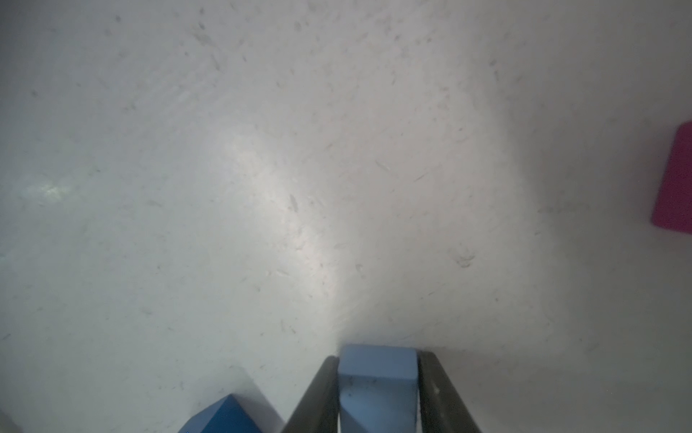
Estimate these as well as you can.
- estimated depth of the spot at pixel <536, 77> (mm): 70
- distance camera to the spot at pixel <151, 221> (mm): 93
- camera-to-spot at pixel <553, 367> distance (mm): 87
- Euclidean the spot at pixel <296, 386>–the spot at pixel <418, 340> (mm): 55
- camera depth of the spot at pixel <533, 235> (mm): 79
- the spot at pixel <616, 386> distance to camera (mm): 86
